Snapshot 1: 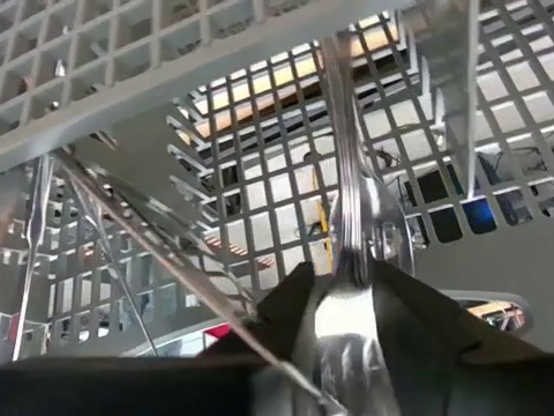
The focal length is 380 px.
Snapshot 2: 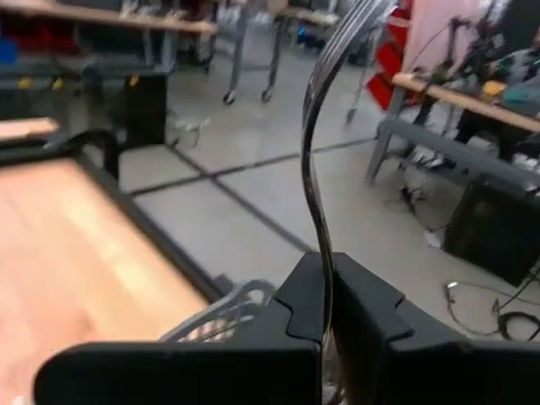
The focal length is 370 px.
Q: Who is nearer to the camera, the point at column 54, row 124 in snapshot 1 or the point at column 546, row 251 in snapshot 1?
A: The point at column 54, row 124 in snapshot 1.
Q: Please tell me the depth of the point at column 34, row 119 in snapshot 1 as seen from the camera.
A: 10.1 cm.
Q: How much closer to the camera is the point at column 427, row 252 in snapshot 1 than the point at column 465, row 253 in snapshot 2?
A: 206.8 cm.
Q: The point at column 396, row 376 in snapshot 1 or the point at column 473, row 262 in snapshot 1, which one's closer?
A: The point at column 396, row 376 in snapshot 1.
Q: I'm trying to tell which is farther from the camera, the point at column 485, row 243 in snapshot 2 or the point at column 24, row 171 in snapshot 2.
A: The point at column 485, row 243 in snapshot 2.
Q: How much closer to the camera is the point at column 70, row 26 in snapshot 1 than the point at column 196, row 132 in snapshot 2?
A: 293.3 cm.
